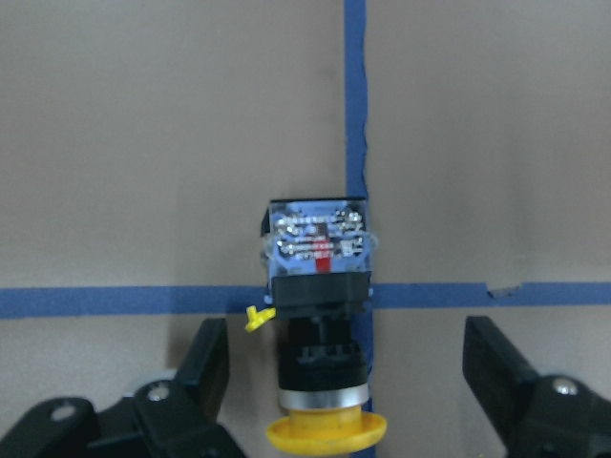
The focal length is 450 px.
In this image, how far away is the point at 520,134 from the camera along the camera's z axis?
199 mm

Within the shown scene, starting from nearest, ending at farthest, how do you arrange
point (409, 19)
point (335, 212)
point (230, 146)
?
point (335, 212)
point (230, 146)
point (409, 19)

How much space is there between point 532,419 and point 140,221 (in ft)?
0.448

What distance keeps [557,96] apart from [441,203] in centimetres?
8.0

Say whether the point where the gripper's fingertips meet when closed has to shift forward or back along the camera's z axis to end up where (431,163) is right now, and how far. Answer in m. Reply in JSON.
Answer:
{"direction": "forward", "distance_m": 0.030}

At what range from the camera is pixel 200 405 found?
0.113m

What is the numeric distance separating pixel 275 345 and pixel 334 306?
1.47 inches

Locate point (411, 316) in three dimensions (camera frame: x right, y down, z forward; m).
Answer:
(0.039, 0.035, 0.177)

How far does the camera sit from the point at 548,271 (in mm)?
192

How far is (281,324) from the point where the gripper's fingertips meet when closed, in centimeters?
2.5

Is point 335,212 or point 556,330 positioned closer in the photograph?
point 335,212

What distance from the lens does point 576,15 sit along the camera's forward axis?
0.703 ft

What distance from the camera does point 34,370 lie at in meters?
0.150

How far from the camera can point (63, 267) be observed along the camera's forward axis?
0.514ft

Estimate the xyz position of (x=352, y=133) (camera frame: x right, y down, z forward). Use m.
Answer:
(0.016, -0.039, 0.184)

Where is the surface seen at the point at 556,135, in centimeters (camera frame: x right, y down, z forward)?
(11.0, -4.2, 20.2)

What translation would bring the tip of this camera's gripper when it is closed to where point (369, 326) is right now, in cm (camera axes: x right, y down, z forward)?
(1.1, 0.0, 1.4)

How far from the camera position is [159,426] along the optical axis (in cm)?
9.1

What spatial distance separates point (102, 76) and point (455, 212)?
15.0 centimetres

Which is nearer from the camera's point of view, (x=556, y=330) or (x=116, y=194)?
(x=116, y=194)

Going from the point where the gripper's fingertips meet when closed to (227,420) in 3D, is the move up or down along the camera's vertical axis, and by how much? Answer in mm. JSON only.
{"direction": "down", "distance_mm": 30}

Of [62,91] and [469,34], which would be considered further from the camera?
[469,34]

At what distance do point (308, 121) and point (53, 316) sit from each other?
0.118 meters

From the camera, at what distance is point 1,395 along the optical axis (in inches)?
5.81

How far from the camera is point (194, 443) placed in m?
0.080

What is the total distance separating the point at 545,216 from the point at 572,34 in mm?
91

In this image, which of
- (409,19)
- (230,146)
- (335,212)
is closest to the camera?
(335,212)
